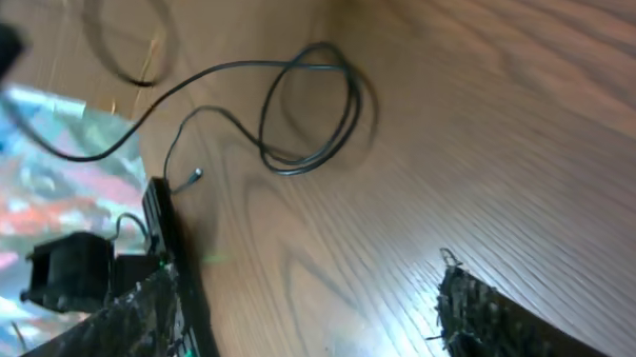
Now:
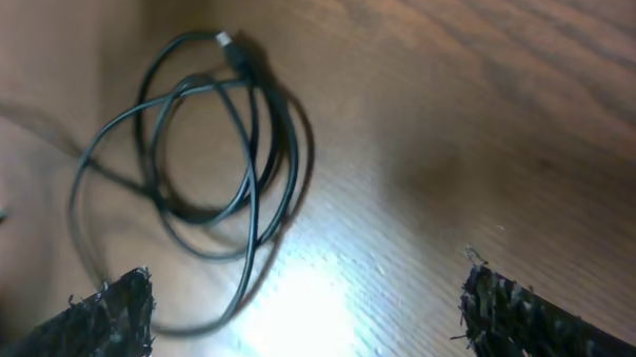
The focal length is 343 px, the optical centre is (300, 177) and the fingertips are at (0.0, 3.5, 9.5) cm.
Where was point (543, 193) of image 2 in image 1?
[533, 157]
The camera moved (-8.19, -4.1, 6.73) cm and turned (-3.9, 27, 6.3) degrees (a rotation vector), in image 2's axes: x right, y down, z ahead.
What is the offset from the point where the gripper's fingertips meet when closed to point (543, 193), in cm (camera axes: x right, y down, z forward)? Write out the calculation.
In image 1: (533, 157)
Lens distortion: small
Without the rotation = (533, 157) rotated by (3.9, -27, -6.3) degrees = (340, 125)
Disparity in x = 340 - 543 = -203 px
Pixels from centre = 340 - 300 = 40 px
Depth = (focal length * move right - pixels from centre * move ahead) / disparity = (343 * (-8.19) - 40 * 6.73) / (-203) = (-2809.17 - 269.2) / (-203) = -3078.37 / (-203) = 15.2 cm
Right of the camera = (x - centre x) * depth / focal length = (543 - 300) * 15.2 / 343 = 10.8 cm
Down from the camera = (y - centre y) * depth / focal length = (193 - 177) * 15.2 / 343 = 0.7 cm
Offset = (right, down, depth) - fingertips = (10.8, 0.7, 15.2) - (0.0, 3.5, 9.5) = (10.8, -2.8, 5.7) cm
Would the fingertips close on that exact spot? no
